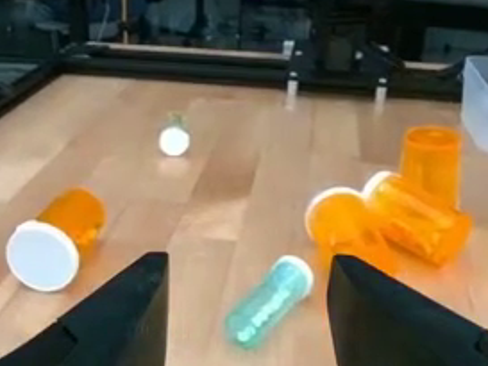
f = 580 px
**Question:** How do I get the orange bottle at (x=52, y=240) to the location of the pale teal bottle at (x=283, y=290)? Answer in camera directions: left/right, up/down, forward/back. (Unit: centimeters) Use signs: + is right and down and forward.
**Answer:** (13.7, 2.7, -1.5)

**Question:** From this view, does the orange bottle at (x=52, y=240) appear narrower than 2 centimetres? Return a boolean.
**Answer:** False

